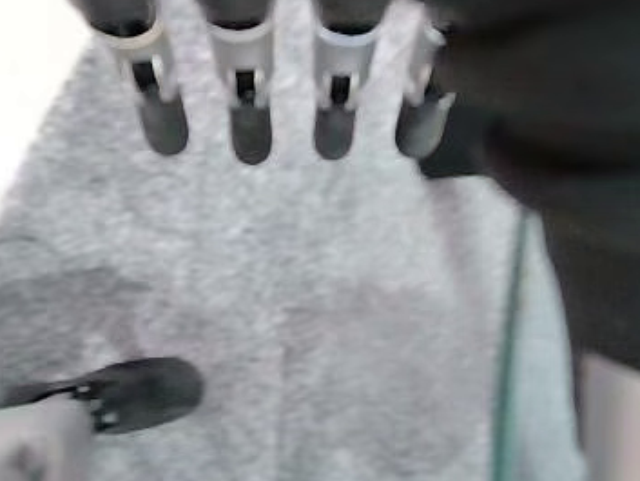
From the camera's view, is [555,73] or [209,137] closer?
[555,73]

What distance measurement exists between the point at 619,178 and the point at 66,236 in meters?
0.62

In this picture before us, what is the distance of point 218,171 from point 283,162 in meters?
0.08

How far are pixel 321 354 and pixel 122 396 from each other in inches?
9.20

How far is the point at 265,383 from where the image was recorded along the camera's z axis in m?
0.63

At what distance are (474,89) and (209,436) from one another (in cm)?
60.3

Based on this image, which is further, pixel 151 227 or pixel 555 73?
pixel 151 227

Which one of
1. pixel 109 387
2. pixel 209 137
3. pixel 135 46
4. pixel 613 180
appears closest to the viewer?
pixel 613 180

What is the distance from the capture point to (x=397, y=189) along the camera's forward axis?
74.0 cm

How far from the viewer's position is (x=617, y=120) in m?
0.05

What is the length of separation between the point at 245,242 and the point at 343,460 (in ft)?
0.92

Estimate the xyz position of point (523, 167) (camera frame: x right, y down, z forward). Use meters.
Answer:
(0.021, -0.007, 0.059)

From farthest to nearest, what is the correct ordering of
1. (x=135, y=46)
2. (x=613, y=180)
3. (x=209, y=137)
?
(x=209, y=137) → (x=135, y=46) → (x=613, y=180)

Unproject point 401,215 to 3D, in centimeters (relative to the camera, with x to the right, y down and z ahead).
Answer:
(10.5, -3.1, 73.5)

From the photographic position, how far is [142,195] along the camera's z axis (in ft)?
2.06

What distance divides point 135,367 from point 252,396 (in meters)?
0.14

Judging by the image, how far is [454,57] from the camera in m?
0.06

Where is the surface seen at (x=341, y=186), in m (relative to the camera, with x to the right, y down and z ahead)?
(0.027, -0.067, 0.713)

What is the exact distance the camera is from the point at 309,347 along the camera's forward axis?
2.163 ft

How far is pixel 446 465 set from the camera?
69.4cm

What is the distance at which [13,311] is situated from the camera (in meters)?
0.56

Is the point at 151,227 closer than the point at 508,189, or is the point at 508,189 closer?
the point at 508,189

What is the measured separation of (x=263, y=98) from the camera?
0.17 meters
